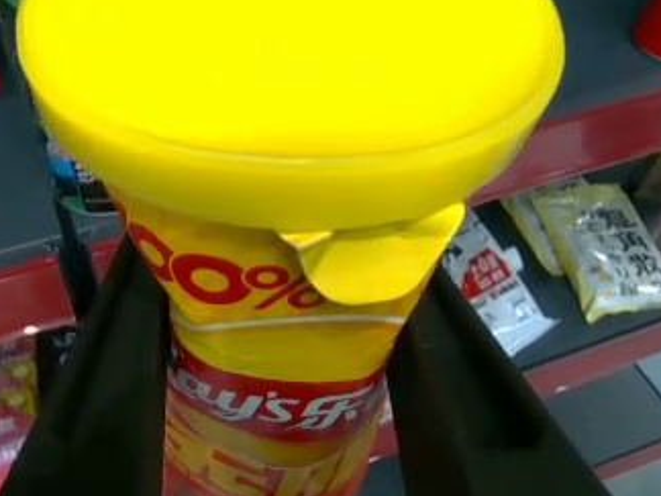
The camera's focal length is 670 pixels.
### I'm trying to figure out how much farther back the spot at pixel (598,333) is than the spot at pixel (21,158). Any idea (metres)? Round it. Leave out the unit.
0.47

### camera to the spot at pixel (25,209) distance pls
Measure in metres. Round it. Leave out the unit.
0.34

### Is the spot at pixel (43,292) nearer than 0.81 m to the camera or not?
Yep.

### I'm checking: the spot at pixel (619,184) further than 2 m from the camera?
Nope.

### From where this photo was taken, how far away is the spot at pixel (637,64) (metres)? Round it. Leave out the unit.
0.46

### i need the depth for the spot at pixel (629,462)
Measure in metres. Round it. Leave out the unit.
1.21

